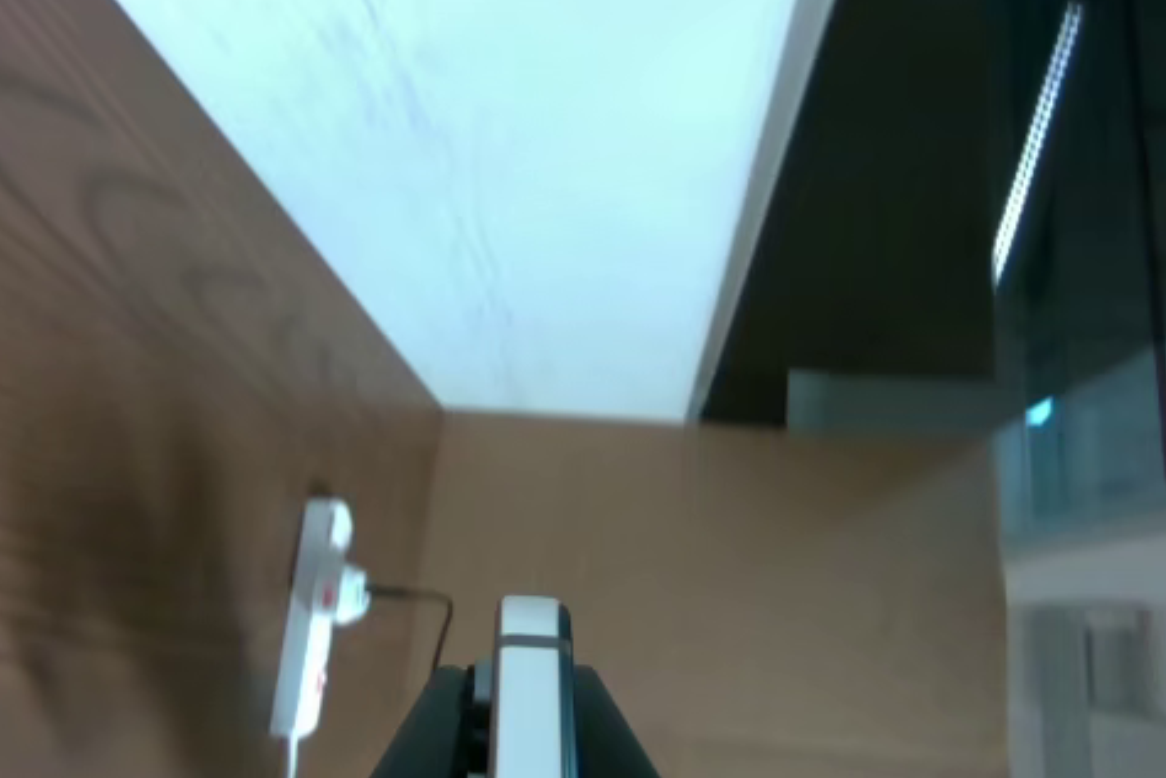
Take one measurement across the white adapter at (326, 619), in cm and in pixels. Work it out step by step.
True size ~ 20.6 cm
Edges: (308, 734), (344, 505)
Size in the image = sqrt((344 - 308)**2 + (734 - 505)**2) = 232 px
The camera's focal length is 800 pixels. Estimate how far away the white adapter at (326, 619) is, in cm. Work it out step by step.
Distance = focal length * true size / size in the image = 800 * 20.6 / 232 = 71.0 cm
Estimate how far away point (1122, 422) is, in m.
2.73
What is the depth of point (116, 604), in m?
0.47
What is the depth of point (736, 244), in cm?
62.3
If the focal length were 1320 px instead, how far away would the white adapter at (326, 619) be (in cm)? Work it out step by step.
Distance = focal length * true size / size in the image = 1320 * 20.6 / 232 = 117.2 cm
